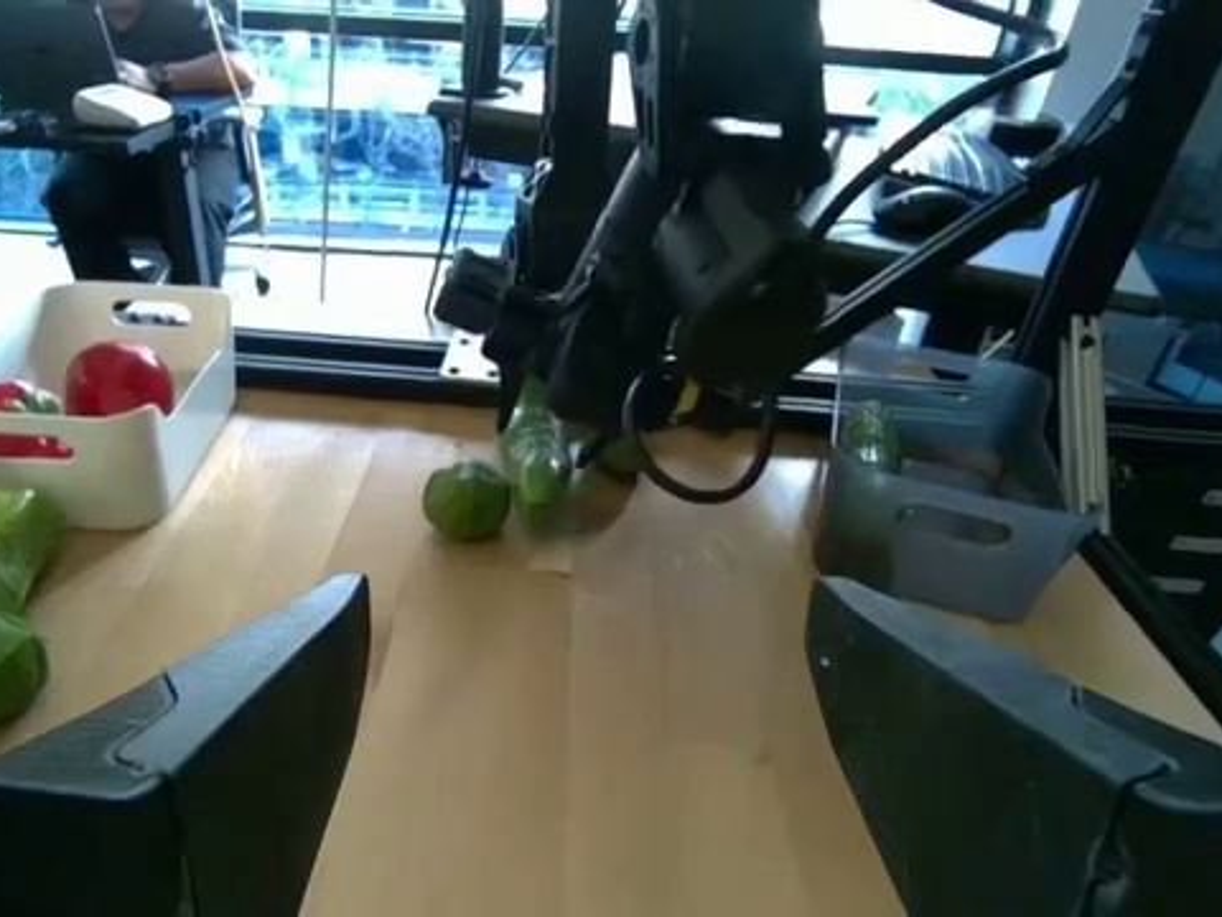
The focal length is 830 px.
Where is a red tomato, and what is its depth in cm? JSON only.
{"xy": [120, 380], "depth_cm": 53.3}
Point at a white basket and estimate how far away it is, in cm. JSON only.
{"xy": [115, 485], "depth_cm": 46.9}
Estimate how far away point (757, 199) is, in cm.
32.4
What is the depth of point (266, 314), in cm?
73.5
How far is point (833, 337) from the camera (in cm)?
60.2
